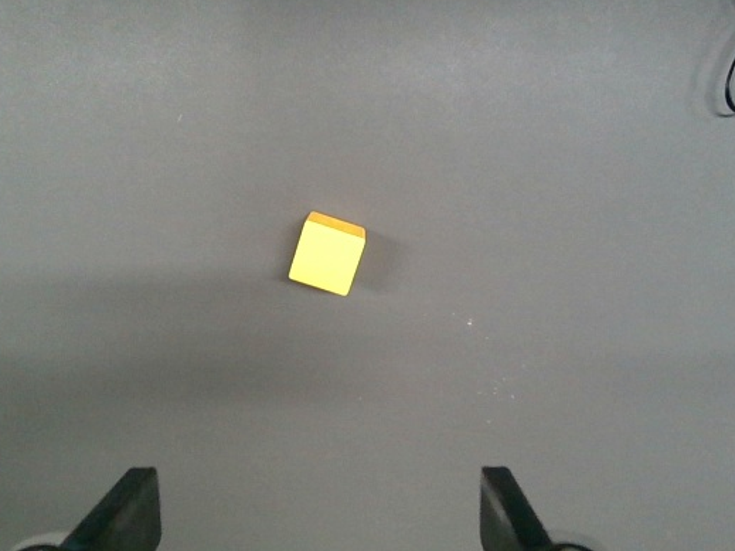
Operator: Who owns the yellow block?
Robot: I can't tell from the photo who owns the yellow block.
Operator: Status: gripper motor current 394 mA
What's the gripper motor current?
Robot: The gripper motor current is 394 mA.
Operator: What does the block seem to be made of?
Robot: Possibly painted wood or plastic
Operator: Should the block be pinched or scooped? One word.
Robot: Pinched
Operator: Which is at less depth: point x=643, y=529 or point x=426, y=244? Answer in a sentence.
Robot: Point x=426, y=244 sits closer.
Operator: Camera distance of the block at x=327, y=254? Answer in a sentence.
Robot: The camera is 43.9 centimetres from the block at x=327, y=254.
